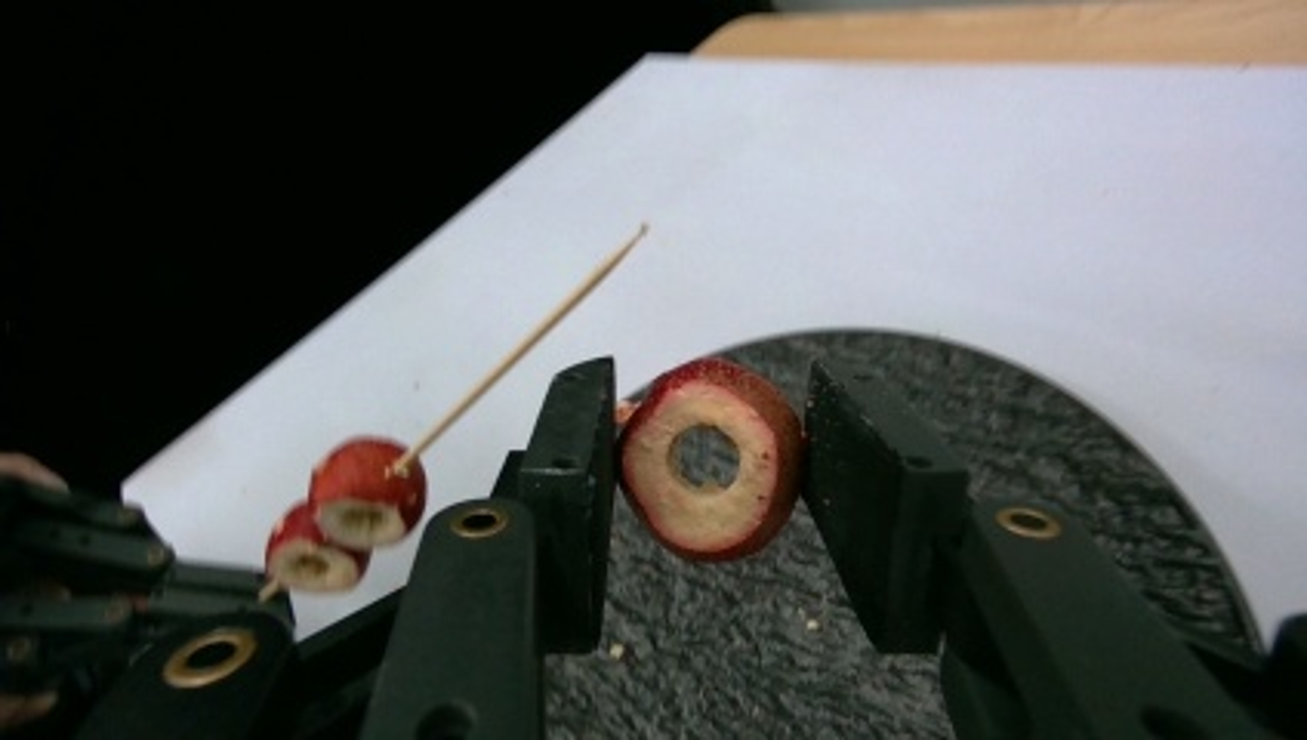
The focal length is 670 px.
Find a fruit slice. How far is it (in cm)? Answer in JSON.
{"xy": [713, 519], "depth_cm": 8.5}
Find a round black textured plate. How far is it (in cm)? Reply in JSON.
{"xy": [738, 655], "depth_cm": 19.3}
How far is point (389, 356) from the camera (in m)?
0.419
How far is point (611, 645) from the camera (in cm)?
20.9
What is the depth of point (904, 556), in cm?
7.2
